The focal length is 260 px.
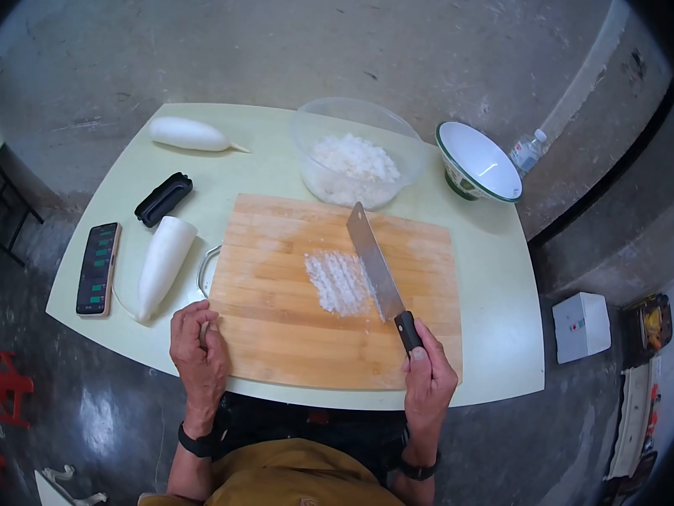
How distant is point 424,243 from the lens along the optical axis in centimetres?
42.1

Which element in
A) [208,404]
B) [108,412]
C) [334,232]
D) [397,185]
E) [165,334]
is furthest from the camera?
[108,412]

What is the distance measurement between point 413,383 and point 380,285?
0.133m

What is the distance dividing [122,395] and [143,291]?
936 millimetres

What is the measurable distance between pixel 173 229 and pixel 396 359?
13.76 inches

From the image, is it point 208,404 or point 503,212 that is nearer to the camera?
point 208,404

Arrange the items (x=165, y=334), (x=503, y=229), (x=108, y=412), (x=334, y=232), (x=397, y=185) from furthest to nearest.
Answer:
(x=108, y=412)
(x=503, y=229)
(x=397, y=185)
(x=334, y=232)
(x=165, y=334)

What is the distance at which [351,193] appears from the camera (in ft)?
1.369

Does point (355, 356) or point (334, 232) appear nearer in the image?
point (355, 356)

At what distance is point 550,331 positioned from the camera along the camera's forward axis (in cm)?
125.1

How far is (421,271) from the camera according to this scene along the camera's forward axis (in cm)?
39.6

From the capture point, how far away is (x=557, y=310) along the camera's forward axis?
133.5 cm

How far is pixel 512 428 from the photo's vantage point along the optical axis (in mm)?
899

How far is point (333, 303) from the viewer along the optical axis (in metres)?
0.338

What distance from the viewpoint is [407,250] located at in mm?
409

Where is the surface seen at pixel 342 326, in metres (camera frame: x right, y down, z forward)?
(0.008, 0.096, 0.331)

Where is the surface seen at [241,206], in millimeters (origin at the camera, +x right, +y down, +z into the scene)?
(-147, -74, 381)

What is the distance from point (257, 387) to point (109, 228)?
0.362 m

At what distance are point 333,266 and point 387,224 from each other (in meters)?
0.128

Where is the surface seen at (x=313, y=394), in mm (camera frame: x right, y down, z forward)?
(-28, 182, 298)

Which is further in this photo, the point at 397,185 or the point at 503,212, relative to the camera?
the point at 503,212

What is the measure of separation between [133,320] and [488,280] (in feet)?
1.981

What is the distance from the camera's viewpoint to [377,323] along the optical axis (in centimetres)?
34.1
